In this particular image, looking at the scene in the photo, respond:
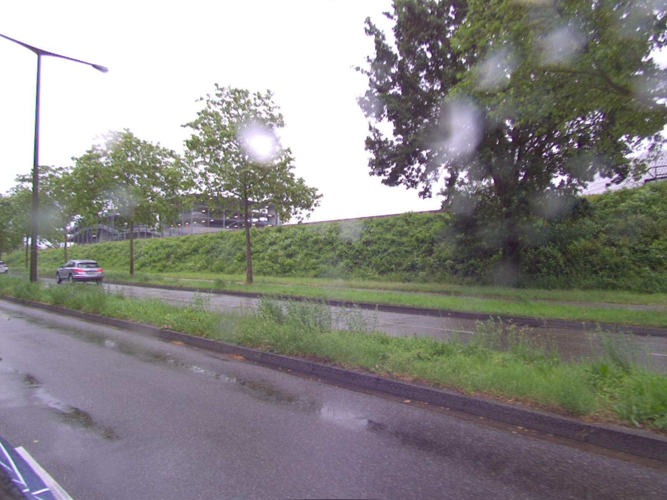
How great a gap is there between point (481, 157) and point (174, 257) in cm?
4646

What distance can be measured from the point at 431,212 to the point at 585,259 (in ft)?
53.9

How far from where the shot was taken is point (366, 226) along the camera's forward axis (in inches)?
1511

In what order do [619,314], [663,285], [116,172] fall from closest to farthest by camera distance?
[619,314]
[663,285]
[116,172]

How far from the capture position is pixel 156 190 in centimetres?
3267

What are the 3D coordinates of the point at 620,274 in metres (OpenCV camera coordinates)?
(14.33, 1.18, 20.61)

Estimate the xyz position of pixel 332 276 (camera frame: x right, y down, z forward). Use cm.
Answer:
(-7, 202, 3271)

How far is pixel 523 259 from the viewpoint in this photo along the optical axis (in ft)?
77.1

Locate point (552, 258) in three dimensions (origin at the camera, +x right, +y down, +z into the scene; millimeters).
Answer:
(12548, 456, 23761)

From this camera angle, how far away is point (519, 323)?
11.0m

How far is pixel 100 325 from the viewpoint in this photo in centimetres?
942

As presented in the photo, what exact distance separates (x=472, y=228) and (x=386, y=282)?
24.1 feet

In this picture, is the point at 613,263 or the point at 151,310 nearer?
the point at 151,310

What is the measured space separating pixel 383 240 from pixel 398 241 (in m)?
1.74

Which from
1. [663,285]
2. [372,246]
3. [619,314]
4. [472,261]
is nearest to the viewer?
[619,314]

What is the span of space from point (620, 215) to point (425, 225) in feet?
44.9

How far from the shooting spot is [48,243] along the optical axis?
56236 mm

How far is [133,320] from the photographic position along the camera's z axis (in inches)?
346

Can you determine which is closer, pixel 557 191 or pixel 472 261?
pixel 557 191

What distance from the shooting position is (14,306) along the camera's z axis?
14.3m

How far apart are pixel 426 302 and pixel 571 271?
497 inches

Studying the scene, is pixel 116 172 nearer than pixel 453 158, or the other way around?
pixel 453 158

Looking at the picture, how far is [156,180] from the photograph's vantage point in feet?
108
